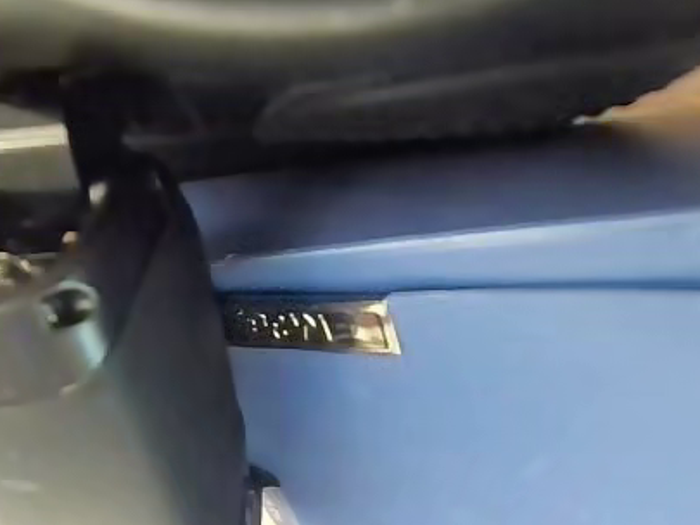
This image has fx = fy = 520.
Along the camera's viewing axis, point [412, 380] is 0.070m out.
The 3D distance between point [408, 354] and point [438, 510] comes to 0.032m.
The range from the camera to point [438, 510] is 0.082m.
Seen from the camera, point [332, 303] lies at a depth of 0.067m.
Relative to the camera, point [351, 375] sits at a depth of 0.073m.
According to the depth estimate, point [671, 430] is 0.060m from the camera.
